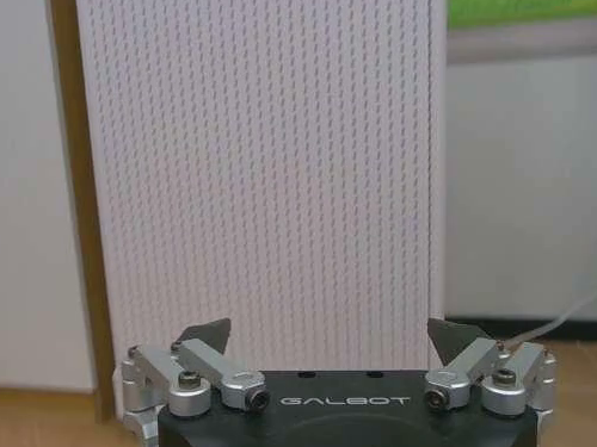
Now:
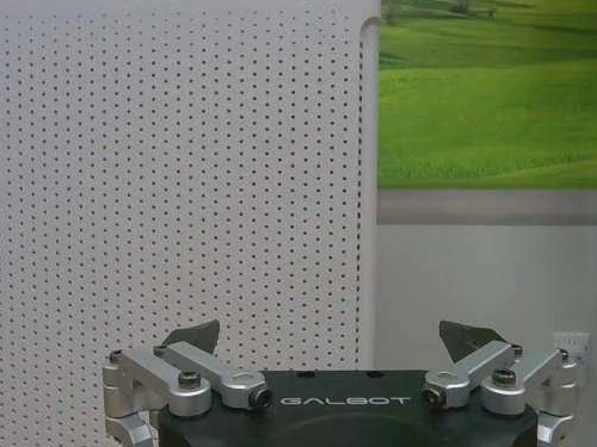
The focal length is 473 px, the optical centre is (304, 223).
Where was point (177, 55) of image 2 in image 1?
out of view
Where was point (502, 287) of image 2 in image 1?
[575, 123]
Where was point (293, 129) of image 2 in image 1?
out of view
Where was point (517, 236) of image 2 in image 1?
[593, 68]
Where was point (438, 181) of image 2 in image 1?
[508, 15]
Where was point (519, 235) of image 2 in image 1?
[596, 66]
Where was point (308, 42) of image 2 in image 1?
out of view
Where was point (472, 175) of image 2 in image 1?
[545, 5]
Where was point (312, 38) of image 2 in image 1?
out of view
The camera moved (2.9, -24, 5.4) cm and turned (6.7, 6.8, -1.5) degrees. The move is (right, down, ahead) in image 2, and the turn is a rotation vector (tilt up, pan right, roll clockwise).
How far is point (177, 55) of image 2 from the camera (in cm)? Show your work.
Match in image 1: out of view, so can't triangulate
Estimated depth ≈ 61.8 cm
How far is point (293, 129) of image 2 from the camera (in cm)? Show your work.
Match in image 1: out of view, so can't triangulate
Estimated depth ≈ 61.4 cm
